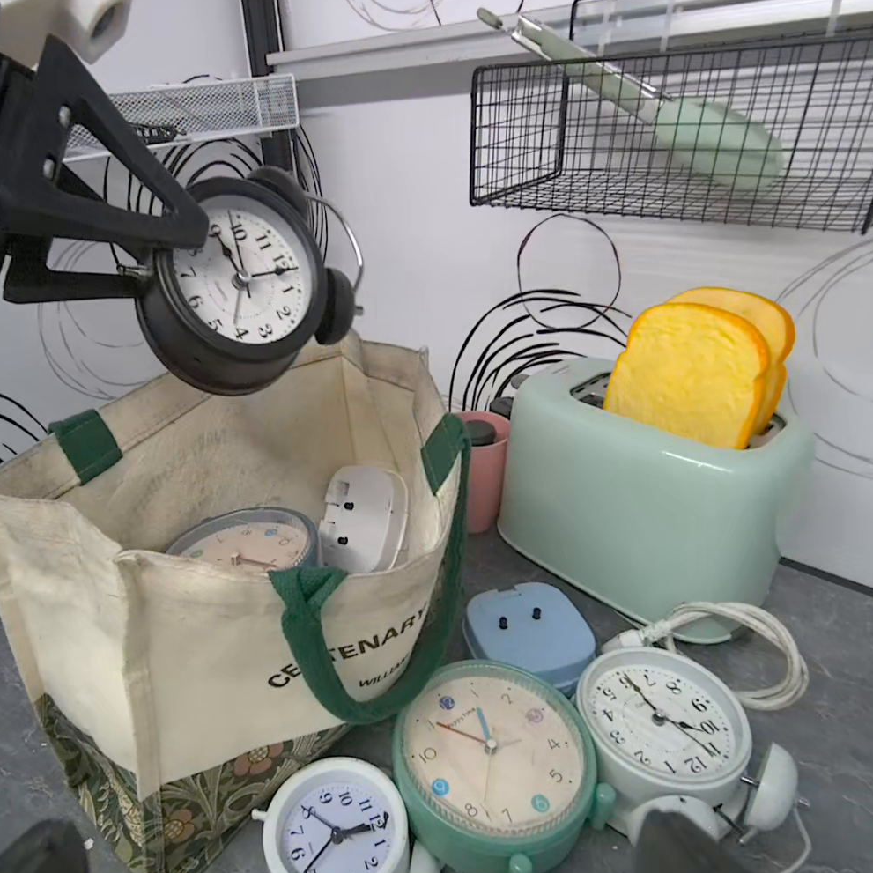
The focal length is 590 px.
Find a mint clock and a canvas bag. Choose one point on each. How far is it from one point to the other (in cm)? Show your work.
Mint clock: at (497, 775), depth ~ 36.1 cm
Canvas bag: at (197, 676), depth ~ 30.3 cm
Offset across the image ~ 18.2 cm
Depth offset = 36.1 - 30.3 = 5.8 cm
Distance = sqrt(offset across the image**2 + depth offset**2) = sqrt(18.2**2 + 5.8**2) = 19.1 cm
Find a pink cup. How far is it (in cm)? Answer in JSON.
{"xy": [485, 455], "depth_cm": 56.5}
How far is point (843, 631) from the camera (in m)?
0.490
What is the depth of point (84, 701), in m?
0.339
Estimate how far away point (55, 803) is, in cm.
41.6
